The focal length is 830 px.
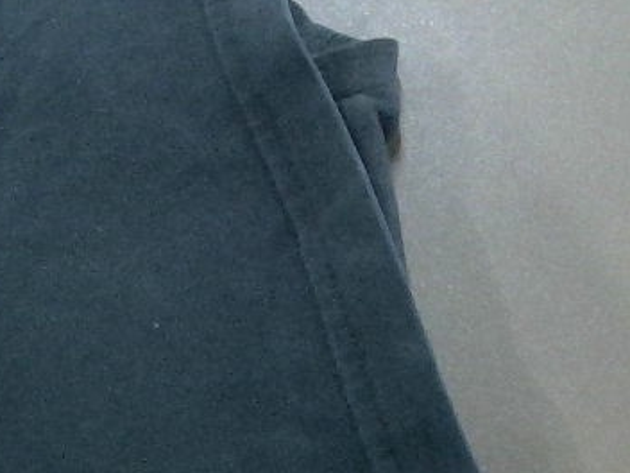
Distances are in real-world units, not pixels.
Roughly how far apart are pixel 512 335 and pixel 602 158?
5.1 centimetres

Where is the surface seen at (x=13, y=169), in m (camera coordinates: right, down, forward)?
(-0.082, -0.018, 0.220)

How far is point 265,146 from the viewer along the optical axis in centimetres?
21.1

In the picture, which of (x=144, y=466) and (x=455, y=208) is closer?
(x=144, y=466)

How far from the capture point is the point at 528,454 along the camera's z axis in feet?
0.611

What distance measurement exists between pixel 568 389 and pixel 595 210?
1.76 inches

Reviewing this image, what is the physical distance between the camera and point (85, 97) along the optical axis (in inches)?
8.87

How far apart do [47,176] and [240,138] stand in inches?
2.12

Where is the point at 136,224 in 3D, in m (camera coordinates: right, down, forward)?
(-0.046, -0.003, 0.210)

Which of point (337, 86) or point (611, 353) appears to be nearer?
point (611, 353)

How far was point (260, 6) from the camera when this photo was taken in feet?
0.733

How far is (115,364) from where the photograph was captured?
0.197 metres

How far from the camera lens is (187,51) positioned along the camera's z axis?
225mm

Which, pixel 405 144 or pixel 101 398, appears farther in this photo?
pixel 405 144

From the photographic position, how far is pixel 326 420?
7.41 inches

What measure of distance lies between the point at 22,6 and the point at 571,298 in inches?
6.82

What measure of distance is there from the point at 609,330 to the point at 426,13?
0.098 metres

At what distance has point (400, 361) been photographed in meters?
0.191

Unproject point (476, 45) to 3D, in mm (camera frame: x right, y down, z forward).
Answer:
(43, -51, 228)

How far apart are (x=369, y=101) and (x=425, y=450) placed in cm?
8.5

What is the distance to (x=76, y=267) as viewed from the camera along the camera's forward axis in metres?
0.207
